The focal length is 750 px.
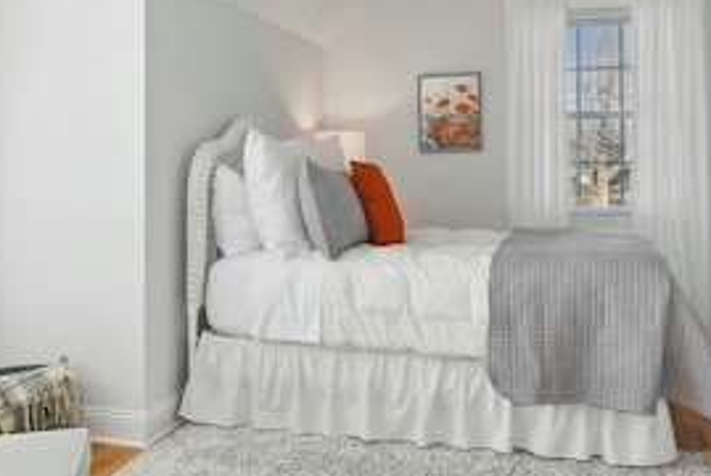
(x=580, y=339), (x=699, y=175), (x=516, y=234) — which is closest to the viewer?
(x=580, y=339)

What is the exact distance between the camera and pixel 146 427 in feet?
10.2

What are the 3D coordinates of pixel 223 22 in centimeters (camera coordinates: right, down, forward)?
(-68, -111, 372)

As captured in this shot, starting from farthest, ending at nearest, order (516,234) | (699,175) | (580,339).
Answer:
(699,175) → (516,234) → (580,339)

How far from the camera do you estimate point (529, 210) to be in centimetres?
491

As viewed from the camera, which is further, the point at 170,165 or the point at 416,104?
the point at 416,104

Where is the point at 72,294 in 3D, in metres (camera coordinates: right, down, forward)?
(-1.19, 0.23, 3.14)

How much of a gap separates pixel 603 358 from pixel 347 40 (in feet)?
10.4

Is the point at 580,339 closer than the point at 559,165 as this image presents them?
Yes

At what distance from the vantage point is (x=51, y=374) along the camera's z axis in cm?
295

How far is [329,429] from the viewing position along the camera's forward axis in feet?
10.3

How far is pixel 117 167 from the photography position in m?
3.04

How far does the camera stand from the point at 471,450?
3.02 m

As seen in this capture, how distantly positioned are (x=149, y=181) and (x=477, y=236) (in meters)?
1.71

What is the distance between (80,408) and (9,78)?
4.67 feet

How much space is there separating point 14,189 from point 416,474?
79.3 inches

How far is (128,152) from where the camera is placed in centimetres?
302

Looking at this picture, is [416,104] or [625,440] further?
[416,104]

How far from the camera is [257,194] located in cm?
329

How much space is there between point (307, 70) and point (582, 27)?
72.4 inches

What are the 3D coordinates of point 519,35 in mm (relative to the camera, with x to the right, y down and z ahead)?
(1056, -1332, 4858)

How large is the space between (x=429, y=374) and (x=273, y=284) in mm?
731

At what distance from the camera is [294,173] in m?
3.35
